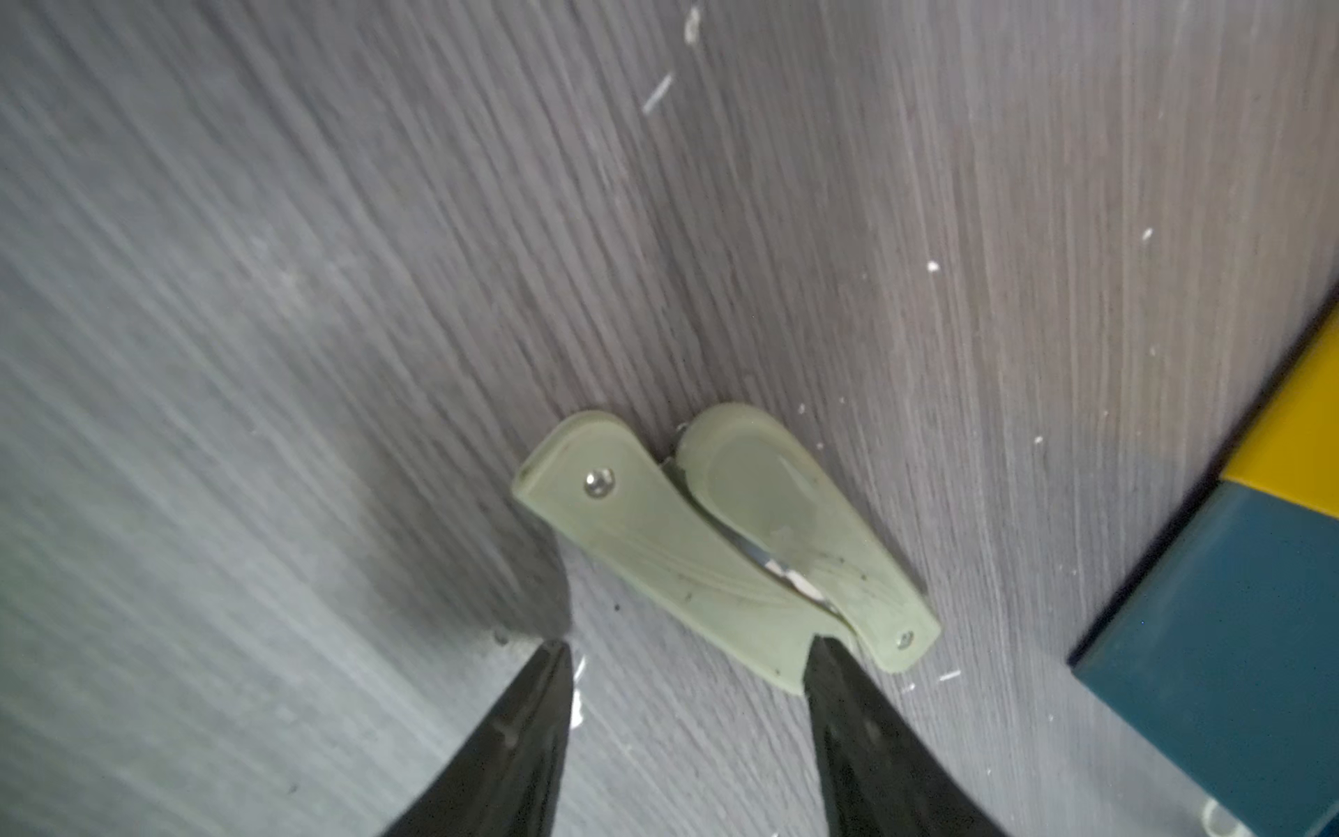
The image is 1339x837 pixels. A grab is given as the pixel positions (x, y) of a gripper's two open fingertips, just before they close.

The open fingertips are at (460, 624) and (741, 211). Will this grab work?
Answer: No

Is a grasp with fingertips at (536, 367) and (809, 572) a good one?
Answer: No

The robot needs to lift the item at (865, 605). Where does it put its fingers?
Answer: [[674, 667], [868, 454]]

